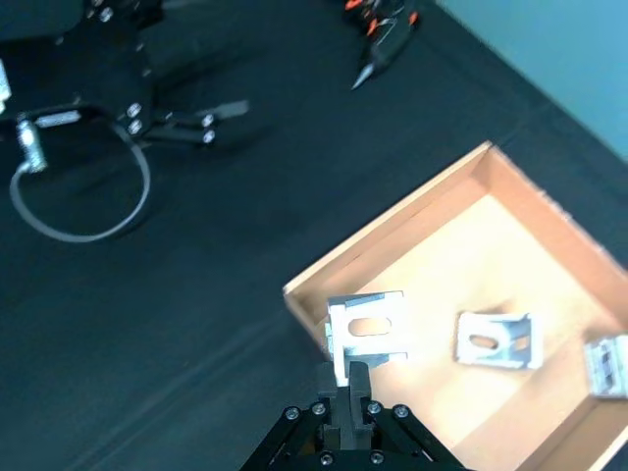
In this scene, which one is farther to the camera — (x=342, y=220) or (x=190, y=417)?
(x=342, y=220)

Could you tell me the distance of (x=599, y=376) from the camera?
273mm

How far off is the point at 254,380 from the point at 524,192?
0.250m

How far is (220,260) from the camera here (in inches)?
11.96

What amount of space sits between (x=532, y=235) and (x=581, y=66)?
452 mm

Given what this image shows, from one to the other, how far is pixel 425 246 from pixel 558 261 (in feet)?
0.360

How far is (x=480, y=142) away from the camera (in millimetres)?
356

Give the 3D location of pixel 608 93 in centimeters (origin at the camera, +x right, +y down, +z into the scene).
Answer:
(45.5, -22.0, 58.9)

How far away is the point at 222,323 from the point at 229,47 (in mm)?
273

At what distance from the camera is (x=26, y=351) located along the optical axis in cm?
27.3

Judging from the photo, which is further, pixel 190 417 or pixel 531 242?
pixel 531 242

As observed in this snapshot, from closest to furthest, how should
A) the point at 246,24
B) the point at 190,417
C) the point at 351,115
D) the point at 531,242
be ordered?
the point at 190,417, the point at 531,242, the point at 351,115, the point at 246,24

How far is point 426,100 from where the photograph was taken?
0.371 m

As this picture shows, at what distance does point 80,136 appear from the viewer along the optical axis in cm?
33.8

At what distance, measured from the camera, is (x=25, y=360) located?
27.0 cm

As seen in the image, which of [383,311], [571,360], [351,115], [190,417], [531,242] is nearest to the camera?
[383,311]

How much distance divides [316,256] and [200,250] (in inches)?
3.62

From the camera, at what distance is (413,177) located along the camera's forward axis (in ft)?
1.116

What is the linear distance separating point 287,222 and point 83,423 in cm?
20.1

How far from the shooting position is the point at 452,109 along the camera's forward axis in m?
0.369

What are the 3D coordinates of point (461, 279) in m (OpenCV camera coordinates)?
(0.117, 0.034, 0.304)

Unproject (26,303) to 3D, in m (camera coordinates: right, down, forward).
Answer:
(-0.214, 0.050, 0.285)

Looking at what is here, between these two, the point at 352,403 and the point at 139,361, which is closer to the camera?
the point at 352,403
